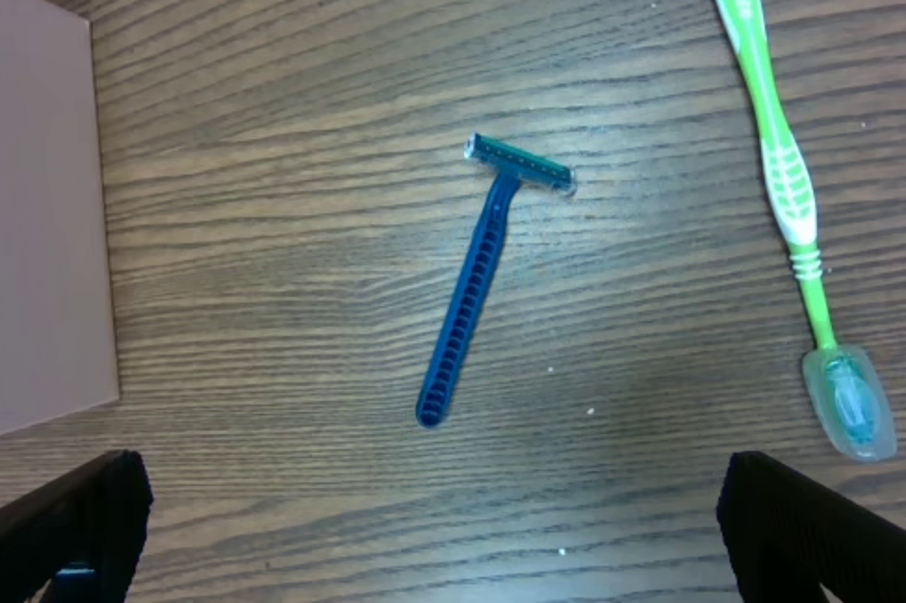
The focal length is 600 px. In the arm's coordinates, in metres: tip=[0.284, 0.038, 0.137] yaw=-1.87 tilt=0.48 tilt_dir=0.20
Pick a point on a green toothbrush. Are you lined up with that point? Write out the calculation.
Green toothbrush: at (841, 377)
Where the gripper would land: (517, 349)
Gap right in the picture: about 0.106 m
Gap up in the picture: about -0.001 m
Picture right, in the arm's axes = (cos(yaw), sin(yaw)) = (cos(-1.87), sin(-1.87)) = (-0.295, -0.956)
Picture up, in the arm's axes = (-sin(yaw), cos(yaw)) = (0.956, -0.295)
Move = gap right * picture right + gap up * picture up = 0.106 * (-0.295, -0.956) + (-0.001) * (0.956, -0.295) = (-0.032, -0.101) m
Target = tip + move = (0.284, 0.038) + (-0.032, -0.101) = (0.252, -0.063) m
Distance to move = sqrt((-0.032)^2 + (-0.101)^2) = 0.106 m
Lined up (within 0.02 m)? 0.106 >= 0.02, so no
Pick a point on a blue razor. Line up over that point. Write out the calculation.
Blue razor: at (518, 166)
Where the gripper would land: (517, 349)
Gap right in the picture: about 0.001 m
Gap up in the picture: about 0.071 m
Picture right, in the arm's axes = (cos(yaw), sin(yaw)) = (cos(-1.87), sin(-1.87)) = (-0.295, -0.956)
Picture up, in the arm's axes = (-sin(yaw), cos(yaw)) = (0.956, -0.295)
Move = gap right * picture right + gap up * picture up = 0.001 * (-0.295, -0.956) + 0.071 * (0.956, -0.295) = (0.068, -0.022) m
Target = tip + move = (0.284, 0.038) + (0.068, -0.022) = (0.352, 0.016) m
Distance to move = sqrt(0.068^2 + (-0.022)^2) = 0.071 m
Already lined up (within 0.02 m)? 0.071 >= 0.02, so no
